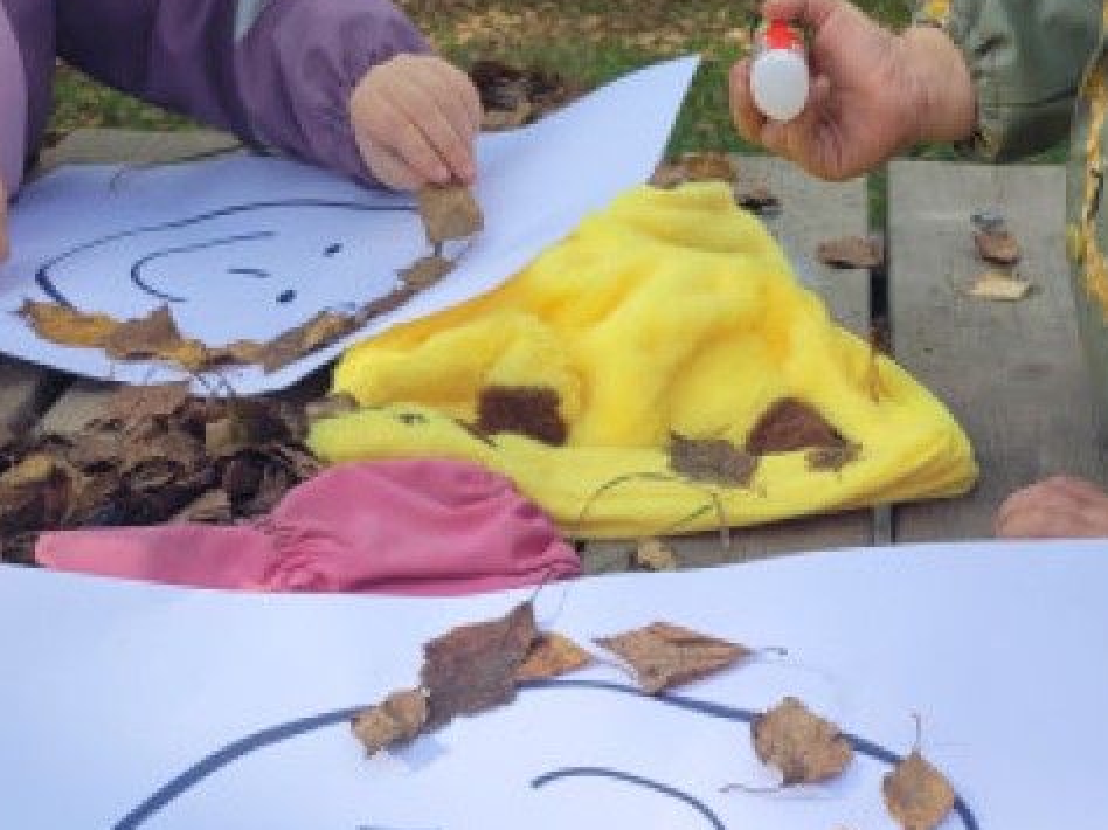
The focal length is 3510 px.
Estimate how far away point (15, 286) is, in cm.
143.2
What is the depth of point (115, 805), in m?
1.088
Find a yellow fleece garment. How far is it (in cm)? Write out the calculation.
Location: (651, 384)
Opposite edges: (342, 358), (950, 415)
Size in the image = √((950 − 342)² + (415 − 358)²) = 611 px
Physical size ≈ 23.1 cm
Depth = focal length × physical size / size in the image = 3510 × 23.1 / 611 = 132.7 cm
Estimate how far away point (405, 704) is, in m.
1.134
